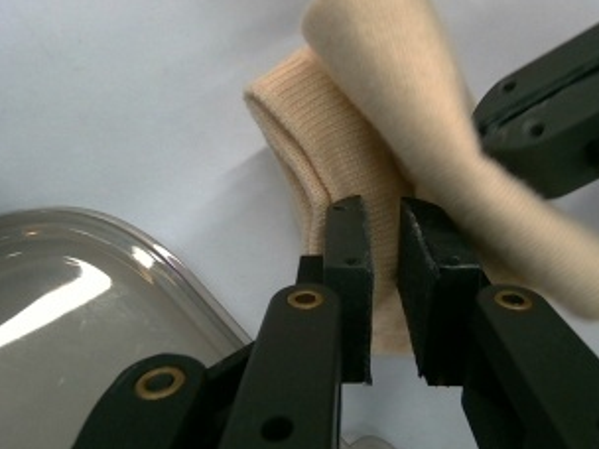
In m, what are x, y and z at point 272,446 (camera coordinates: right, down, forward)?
(-0.002, 0.021, 0.040)

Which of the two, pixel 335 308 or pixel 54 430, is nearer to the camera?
pixel 335 308

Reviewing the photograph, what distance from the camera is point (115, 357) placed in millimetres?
100

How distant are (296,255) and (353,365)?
2.10 inches

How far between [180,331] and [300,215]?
0.136 ft

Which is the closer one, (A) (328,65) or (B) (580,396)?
(B) (580,396)

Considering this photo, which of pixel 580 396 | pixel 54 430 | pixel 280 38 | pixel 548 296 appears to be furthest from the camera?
pixel 280 38

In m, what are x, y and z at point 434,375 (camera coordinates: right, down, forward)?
(0.022, 0.025, 0.068)

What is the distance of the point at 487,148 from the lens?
0.257 feet

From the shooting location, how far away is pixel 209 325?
0.346ft

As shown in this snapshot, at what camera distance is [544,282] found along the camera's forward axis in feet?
0.241

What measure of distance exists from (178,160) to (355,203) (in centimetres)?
5.7

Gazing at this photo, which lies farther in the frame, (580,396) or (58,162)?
(58,162)

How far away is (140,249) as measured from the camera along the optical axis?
110 mm

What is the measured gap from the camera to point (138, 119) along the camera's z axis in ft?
0.402

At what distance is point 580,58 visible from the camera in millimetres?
76

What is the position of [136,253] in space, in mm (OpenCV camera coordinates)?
(-40, 7, 109)

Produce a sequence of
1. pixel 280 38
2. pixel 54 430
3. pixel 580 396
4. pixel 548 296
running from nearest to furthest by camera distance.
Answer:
pixel 580 396 → pixel 548 296 → pixel 54 430 → pixel 280 38

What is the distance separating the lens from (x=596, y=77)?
72 mm

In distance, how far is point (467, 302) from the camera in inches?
2.52

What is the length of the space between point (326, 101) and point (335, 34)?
0.015 metres

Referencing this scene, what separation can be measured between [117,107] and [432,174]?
0.295 feet
